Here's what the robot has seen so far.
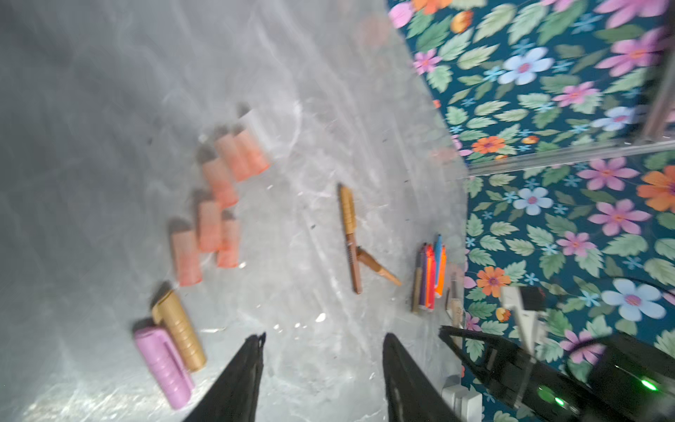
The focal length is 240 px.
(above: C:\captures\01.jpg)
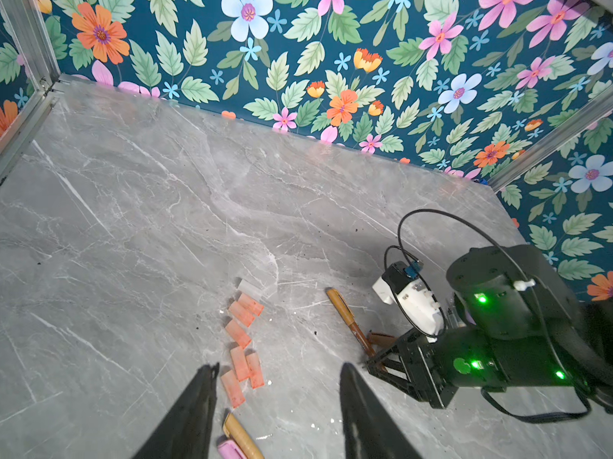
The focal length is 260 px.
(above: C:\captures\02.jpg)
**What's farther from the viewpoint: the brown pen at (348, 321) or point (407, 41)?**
point (407, 41)

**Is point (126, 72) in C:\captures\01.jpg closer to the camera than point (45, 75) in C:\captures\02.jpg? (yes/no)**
yes

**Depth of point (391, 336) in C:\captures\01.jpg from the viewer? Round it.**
approximately 4 inches

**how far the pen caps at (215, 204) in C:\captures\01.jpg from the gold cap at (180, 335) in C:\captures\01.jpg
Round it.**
approximately 4 inches

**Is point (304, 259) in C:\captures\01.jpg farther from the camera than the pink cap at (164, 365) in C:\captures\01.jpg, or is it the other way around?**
point (304, 259) in C:\captures\01.jpg

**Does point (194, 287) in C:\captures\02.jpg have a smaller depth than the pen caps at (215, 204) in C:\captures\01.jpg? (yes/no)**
no

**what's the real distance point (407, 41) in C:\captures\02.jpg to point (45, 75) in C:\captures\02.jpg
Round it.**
approximately 27 inches

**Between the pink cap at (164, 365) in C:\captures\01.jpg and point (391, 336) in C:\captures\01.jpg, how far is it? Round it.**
approximately 6 inches

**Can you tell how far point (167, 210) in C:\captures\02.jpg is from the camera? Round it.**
approximately 15 inches

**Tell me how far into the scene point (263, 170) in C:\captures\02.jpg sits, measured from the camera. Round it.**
approximately 20 inches

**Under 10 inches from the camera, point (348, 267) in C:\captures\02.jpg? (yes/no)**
no

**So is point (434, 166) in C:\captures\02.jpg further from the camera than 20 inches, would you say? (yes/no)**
yes

